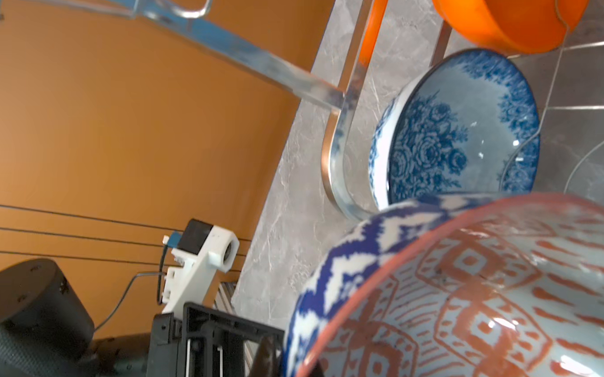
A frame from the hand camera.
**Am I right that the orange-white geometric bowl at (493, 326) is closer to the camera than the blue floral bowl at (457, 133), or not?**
Yes

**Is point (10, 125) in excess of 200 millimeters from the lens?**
Yes

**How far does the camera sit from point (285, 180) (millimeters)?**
~531 millimeters

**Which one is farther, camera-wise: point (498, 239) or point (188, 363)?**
Point (188, 363)

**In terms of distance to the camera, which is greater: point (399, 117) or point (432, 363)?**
Point (399, 117)

